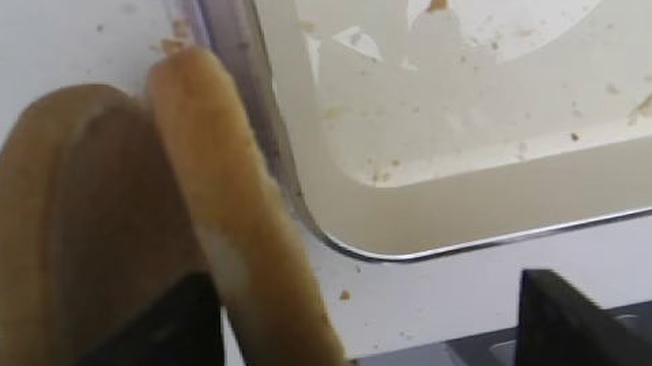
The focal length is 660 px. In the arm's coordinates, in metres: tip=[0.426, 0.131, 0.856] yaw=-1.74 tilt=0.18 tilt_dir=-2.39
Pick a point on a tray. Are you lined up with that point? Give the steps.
Tray: at (475, 227)
Going straight down, the gripper lands at: (328, 139)
Error right in the picture ≈ 0.039 m
Error up in the picture ≈ -0.022 m
Picture right, in the arm's axes = (cos(yaw), sin(yaw)) = (cos(-1.74), sin(-1.74)) = (-0.168, -0.986)
Picture up, in the arm's axes = (-sin(yaw), cos(yaw)) = (0.986, -0.168)
Move = error right * picture right + error up * picture up = 0.039 * (-0.168, -0.986) + (-0.022) * (0.986, -0.168) = (-0.028, -0.035) m
Target = tip + move = (0.426, 0.131) + (-0.028, -0.035) = (0.398, 0.096) m
Length of the move = sqrt((-0.028)^2 + (-0.035)^2) = 0.045 m
Lined up (within 0.02 m)? 0.045 >= 0.02, so no
